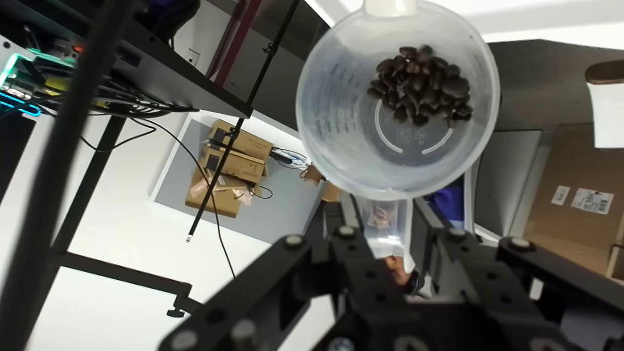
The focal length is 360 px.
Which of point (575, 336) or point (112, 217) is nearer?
point (575, 336)

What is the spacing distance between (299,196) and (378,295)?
2.268 m

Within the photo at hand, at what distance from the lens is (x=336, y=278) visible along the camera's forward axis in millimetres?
122

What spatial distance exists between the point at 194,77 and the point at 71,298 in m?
2.308

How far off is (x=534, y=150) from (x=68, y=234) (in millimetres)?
2463

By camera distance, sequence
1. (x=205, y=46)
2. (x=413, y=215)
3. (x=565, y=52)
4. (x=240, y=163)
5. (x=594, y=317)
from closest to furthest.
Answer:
1. (x=594, y=317)
2. (x=413, y=215)
3. (x=565, y=52)
4. (x=240, y=163)
5. (x=205, y=46)

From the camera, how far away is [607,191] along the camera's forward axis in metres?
1.896

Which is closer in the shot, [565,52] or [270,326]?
[270,326]

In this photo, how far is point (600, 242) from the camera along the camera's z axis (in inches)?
73.53

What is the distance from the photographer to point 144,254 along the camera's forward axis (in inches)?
87.68

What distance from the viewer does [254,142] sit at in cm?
190.8

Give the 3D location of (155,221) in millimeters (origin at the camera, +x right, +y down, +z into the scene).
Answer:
(-974, 284, 2221)

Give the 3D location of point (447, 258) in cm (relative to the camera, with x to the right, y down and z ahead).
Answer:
(4.2, 2.5, 11.0)

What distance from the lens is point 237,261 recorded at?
7.687 ft

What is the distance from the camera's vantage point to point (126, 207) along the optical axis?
2.166m

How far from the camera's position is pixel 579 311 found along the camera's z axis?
0.100 m

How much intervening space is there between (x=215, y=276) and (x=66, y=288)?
33.78 inches

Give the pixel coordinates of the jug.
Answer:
(336,146)
